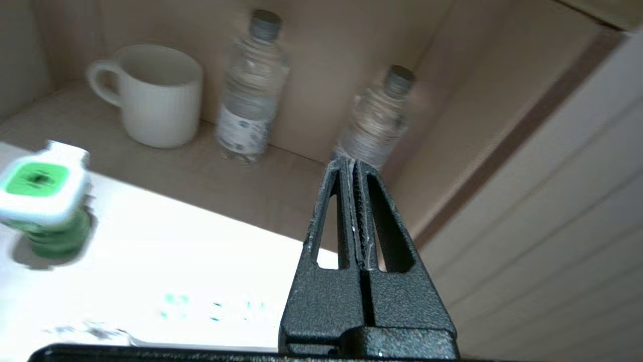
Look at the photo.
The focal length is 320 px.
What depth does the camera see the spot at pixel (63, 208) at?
Roughly 255 mm
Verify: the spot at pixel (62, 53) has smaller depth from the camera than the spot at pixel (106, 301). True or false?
False
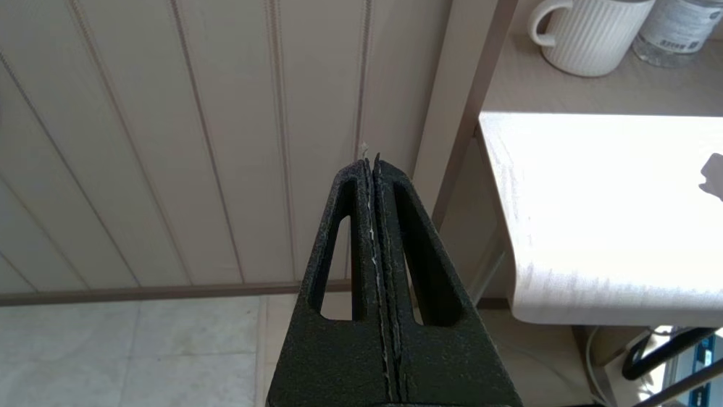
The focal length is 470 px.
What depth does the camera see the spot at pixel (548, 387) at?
Roughly 1098 mm
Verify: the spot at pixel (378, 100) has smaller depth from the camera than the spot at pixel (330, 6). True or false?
False
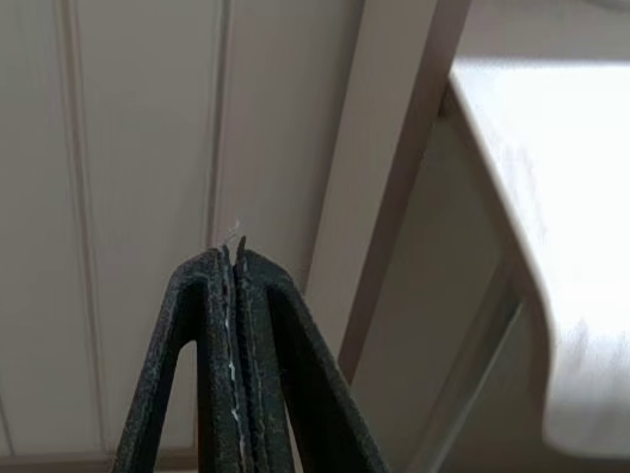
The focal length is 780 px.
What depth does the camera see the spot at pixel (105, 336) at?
Roughly 852 mm
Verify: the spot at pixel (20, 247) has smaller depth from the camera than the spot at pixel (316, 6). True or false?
False
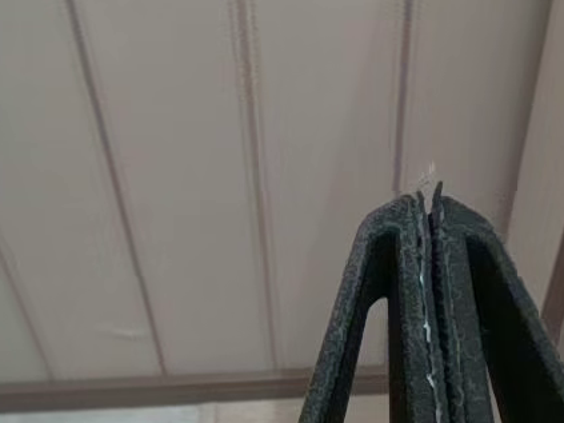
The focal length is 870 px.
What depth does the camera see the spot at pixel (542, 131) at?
Roughly 664 mm
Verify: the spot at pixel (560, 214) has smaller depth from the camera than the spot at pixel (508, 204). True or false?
True
